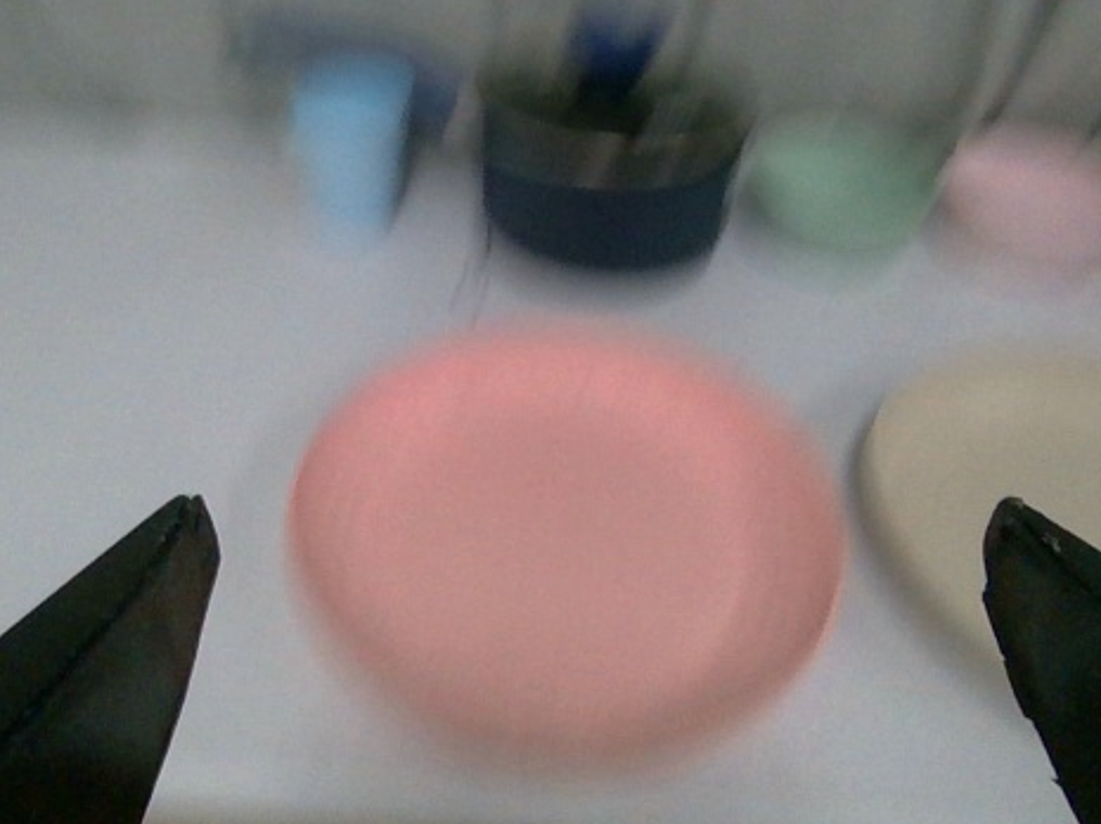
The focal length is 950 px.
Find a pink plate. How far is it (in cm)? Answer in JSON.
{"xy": [564, 533], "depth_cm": 39.8}
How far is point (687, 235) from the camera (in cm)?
56.5
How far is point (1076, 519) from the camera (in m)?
0.401
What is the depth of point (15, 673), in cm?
7.2
